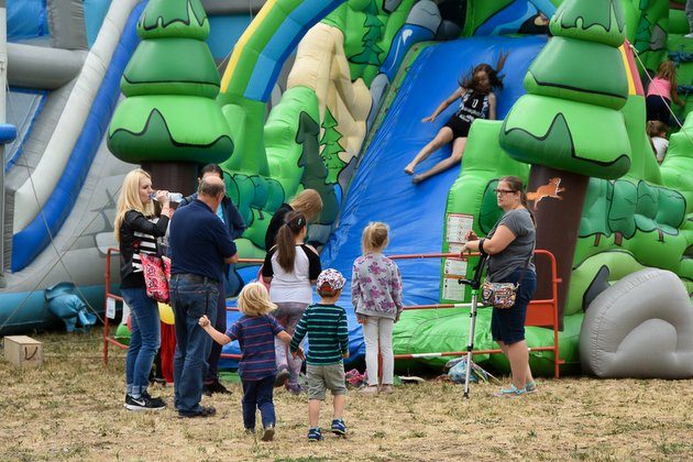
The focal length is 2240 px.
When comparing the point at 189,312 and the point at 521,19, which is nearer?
the point at 189,312

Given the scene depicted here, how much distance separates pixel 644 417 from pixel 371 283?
238 cm

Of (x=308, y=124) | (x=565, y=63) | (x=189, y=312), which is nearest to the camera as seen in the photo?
(x=189, y=312)

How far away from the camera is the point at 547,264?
51.8 ft

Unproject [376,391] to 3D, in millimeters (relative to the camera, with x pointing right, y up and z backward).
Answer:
(193, -1019, -14244)

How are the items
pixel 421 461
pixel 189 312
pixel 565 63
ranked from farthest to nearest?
pixel 565 63, pixel 189 312, pixel 421 461

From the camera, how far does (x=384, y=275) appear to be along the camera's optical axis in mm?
14256

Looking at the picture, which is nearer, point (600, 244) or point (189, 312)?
point (189, 312)

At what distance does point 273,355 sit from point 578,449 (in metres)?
1.62

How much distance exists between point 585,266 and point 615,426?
4286mm

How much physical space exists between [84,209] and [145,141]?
4.45 metres

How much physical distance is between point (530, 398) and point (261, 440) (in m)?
2.82

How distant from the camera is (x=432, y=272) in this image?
1766 cm

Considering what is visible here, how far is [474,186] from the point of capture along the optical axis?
16564 mm

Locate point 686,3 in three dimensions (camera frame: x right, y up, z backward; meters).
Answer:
(3.24, 2.16, -21.27)

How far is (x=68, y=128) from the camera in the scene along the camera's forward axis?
64.9 feet

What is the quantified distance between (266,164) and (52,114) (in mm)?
2151

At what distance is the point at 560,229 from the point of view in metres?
15.7

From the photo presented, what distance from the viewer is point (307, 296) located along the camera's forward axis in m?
14.0

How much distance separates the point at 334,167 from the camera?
805 inches

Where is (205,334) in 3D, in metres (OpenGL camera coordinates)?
(-0.78, -0.57, -12.34)

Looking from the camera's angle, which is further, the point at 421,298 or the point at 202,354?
the point at 421,298

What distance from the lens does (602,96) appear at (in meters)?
15.5
